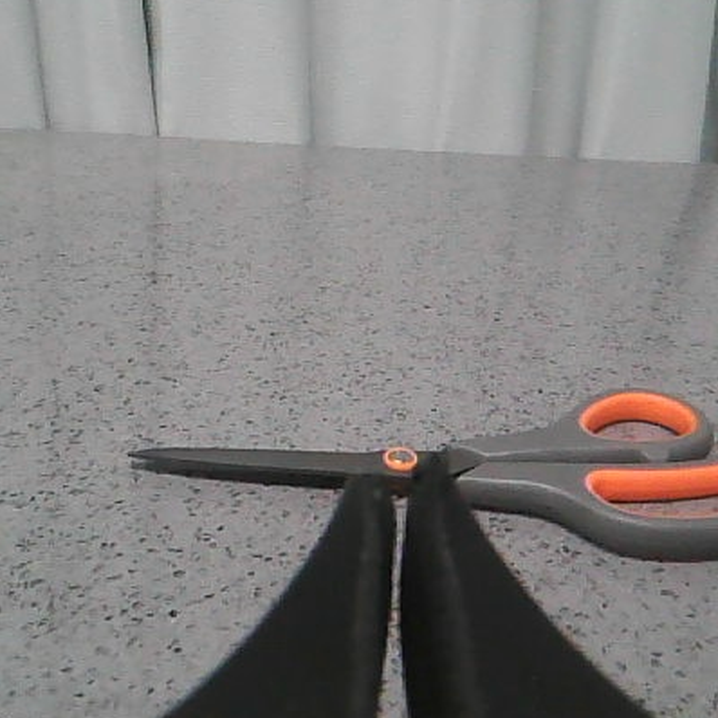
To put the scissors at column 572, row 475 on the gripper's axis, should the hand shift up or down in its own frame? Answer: down
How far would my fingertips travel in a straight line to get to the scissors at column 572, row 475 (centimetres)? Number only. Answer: 16.2
